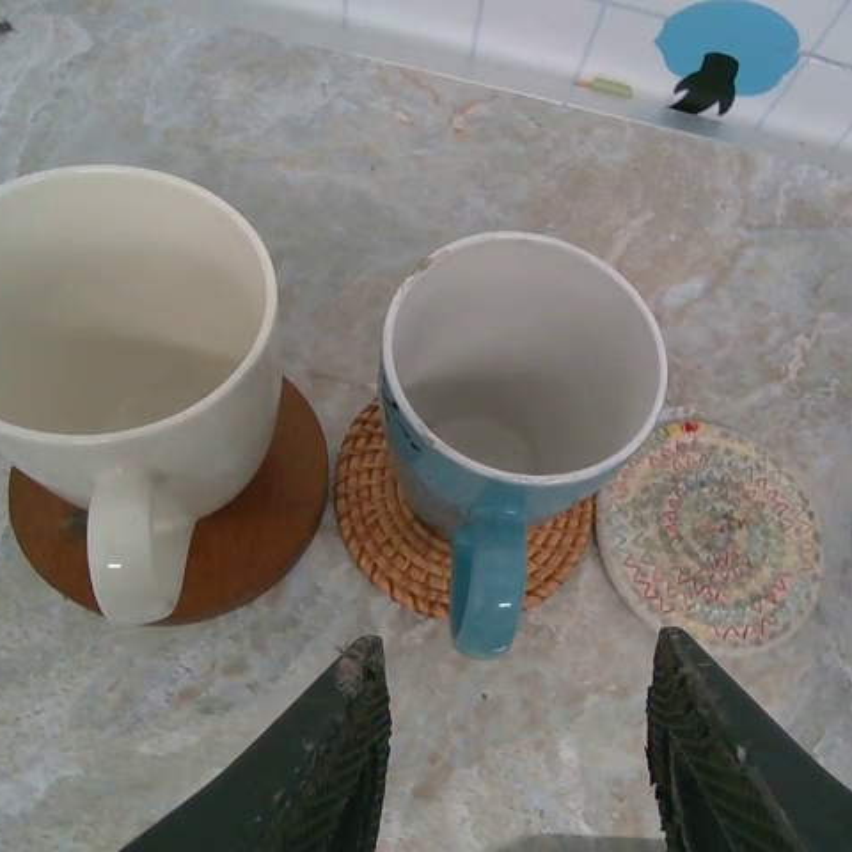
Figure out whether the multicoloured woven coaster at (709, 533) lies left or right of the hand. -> Horizontally, the multicoloured woven coaster at (709, 533) is offset from the gripper to the right.
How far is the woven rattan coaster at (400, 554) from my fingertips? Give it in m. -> Measured at the fingertips, my distance to the woven rattan coaster at (400, 554) is 0.179 m.
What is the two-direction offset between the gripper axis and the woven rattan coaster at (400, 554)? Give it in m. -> The alignment correction needed for the woven rattan coaster at (400, 554) in the gripper frame is 0.045 m to the left and 0.093 m down.
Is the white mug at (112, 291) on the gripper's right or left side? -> To line up with the white mug at (112, 291), the gripper must shift left.
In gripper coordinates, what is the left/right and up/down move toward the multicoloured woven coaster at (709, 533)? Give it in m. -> In the end effector's frame, pointing the fingers straight at the multicoloured woven coaster at (709, 533) calls for a shift of 0.084 m to the right and 0.106 m down.
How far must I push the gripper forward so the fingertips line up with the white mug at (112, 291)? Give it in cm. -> Along the gripper's pointing direction, the white mug at (112, 291) lies ahead of the fingertips by 13.5 cm.
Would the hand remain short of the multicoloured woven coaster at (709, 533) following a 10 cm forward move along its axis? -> Yes.
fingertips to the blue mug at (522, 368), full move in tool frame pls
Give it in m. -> The TCP reaches the blue mug at (522, 368) after a tool-frame translation of 0.002 m to the right, 0.026 m down and 0.170 m forward.
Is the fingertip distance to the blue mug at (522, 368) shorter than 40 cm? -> Yes.
